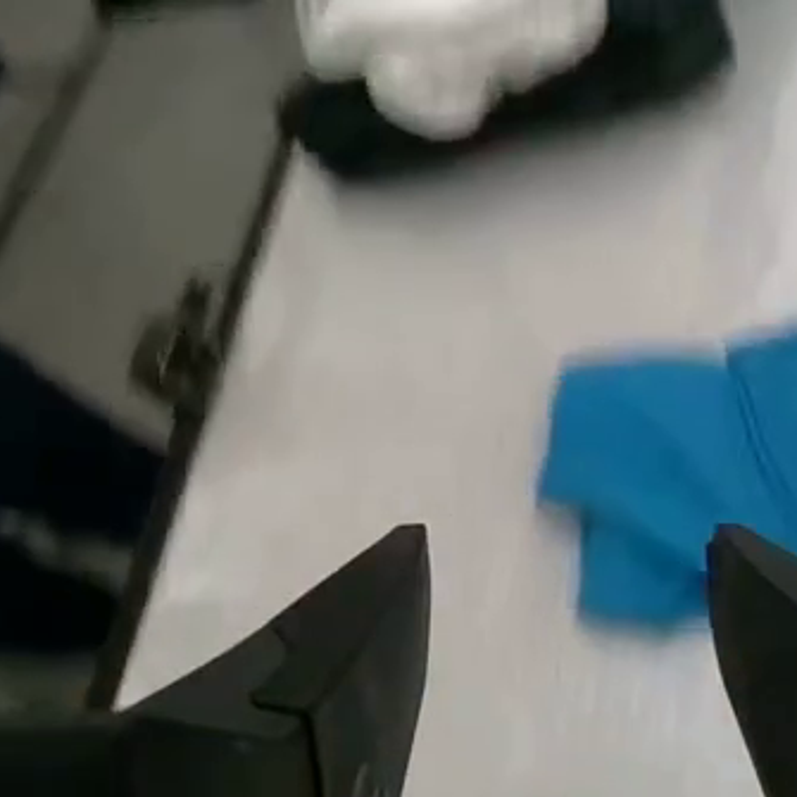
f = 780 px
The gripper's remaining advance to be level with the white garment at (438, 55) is 17.1 inches.
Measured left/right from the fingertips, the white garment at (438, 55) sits 1.8 inches left.
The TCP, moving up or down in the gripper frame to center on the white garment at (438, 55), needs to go 4.2 inches up.
